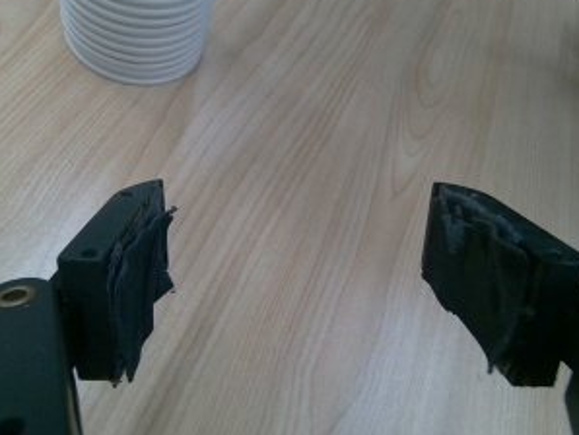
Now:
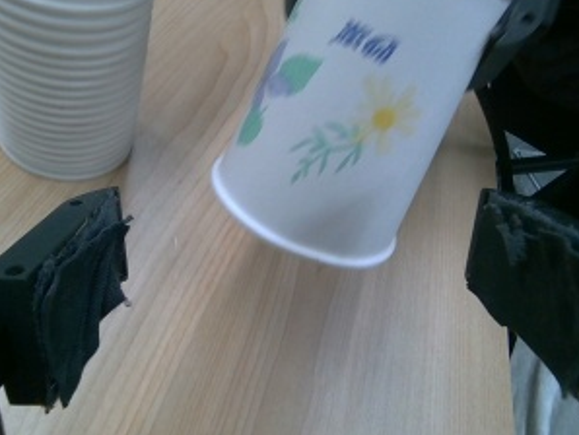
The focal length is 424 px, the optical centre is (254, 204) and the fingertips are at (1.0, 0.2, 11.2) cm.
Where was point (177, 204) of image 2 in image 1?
[248, 116]
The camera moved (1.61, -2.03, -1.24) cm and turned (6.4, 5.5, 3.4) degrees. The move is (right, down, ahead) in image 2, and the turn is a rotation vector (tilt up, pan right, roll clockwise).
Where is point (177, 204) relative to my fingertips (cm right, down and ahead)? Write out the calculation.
Match in image 1: (248, 116)
Lens distortion: small
With the camera's turn undone = (248, 116) rotated by (-6.4, -5.5, -3.4) degrees = (204, 166)
Parallax in y = 166 - 204 = -38 px
Pixels from centre = 166 - 204 = -38 px
Depth = (focal length * move down - pixels from centre * move ahead) / parallax = (424 * (-2.03) - (-38) * (-1.24)) / (-38) = (-860.72 - 47.12) / (-38) = -907.84 / (-38) = 23.9 cm
Right of the camera = (x - centre x) * depth / focal length = (177 - 254) * 23.9 / 424 = -4.3 cm
Down from the camera = (y - centre y) * depth / focal length = (204 - 204) * 23.9 / 424 = 0.0 cm
Offset = (right, down, depth) - fingertips = (-4.3, 0.0, 23.9) - (1.0, 0.2, 11.2) = (-5.3, -0.2, 12.7) cm
Is that point where the fingertips would close? no
